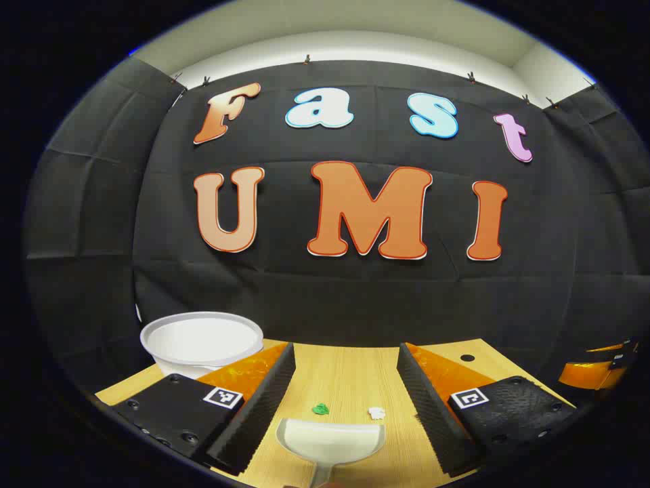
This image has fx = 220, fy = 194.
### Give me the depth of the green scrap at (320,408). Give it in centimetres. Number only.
33.3

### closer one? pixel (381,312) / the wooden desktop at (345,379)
wooden desktop at (345,379)

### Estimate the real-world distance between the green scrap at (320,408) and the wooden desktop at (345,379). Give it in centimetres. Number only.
16.3

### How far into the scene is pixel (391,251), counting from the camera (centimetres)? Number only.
60.2

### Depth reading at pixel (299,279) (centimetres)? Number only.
66.4

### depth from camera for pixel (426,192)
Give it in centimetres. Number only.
58.5

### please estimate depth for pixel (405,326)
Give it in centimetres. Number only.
64.1

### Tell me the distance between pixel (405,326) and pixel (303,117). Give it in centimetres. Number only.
87.2

